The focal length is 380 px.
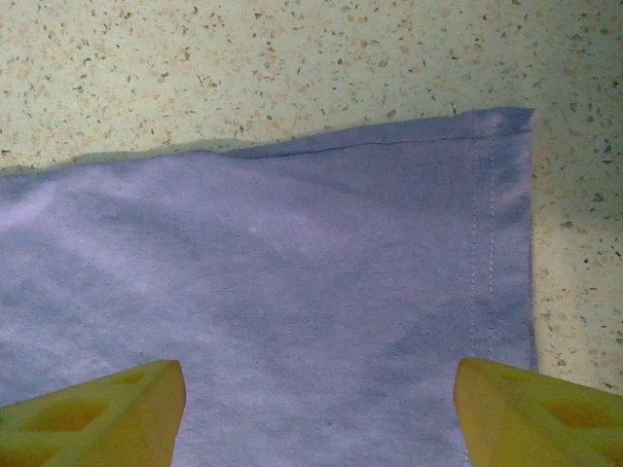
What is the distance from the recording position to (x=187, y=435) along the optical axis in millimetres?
171

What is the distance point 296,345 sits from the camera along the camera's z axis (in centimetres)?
16.3

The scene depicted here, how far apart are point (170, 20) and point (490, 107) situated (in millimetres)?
144

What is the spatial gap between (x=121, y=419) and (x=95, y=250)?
0.440 ft

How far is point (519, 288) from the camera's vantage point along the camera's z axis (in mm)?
147

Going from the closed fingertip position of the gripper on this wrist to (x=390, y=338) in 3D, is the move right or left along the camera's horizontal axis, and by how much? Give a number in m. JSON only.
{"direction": "right", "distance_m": 0.031}

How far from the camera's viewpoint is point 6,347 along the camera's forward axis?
0.611ft

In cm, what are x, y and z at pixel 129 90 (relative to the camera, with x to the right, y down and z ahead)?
(-8.5, -6.8, 17.5)

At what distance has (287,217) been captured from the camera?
0.16 metres

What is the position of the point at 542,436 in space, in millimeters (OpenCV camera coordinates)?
(36, 31, 60)

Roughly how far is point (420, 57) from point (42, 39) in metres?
0.18

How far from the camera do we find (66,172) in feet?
0.59

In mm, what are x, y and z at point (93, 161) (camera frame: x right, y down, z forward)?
(-103, -36, 178)

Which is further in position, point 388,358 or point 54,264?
point 54,264

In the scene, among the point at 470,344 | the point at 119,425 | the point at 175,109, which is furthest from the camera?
the point at 175,109

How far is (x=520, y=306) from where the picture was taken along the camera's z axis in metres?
0.15

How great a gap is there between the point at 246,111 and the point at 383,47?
6.3cm

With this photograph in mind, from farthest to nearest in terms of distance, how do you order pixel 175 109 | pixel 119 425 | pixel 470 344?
pixel 175 109, pixel 470 344, pixel 119 425

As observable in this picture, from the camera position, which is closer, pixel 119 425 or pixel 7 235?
pixel 119 425

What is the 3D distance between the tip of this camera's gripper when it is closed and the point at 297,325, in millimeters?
70

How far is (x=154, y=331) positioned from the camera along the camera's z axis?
0.568ft

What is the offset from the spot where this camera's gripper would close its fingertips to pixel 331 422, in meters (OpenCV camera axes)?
(0.006, 0.044, 0.067)

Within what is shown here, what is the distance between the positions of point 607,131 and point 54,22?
247mm

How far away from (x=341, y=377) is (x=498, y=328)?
2.61 inches

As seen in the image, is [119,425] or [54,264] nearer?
[119,425]

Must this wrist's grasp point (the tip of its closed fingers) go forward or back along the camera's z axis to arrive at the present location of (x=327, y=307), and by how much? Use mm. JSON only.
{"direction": "forward", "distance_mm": 67}

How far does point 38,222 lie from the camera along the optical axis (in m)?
0.18
